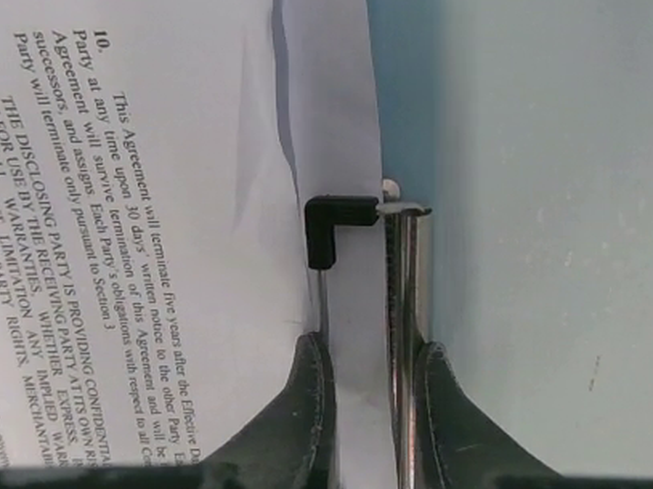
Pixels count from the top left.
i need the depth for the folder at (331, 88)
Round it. 5 in.
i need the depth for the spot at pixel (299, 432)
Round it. 4 in.
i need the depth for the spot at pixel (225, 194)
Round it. 5 in.
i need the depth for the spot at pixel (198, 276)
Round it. 5 in.
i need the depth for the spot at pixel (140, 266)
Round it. 6 in.
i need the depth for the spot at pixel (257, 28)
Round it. 5 in.
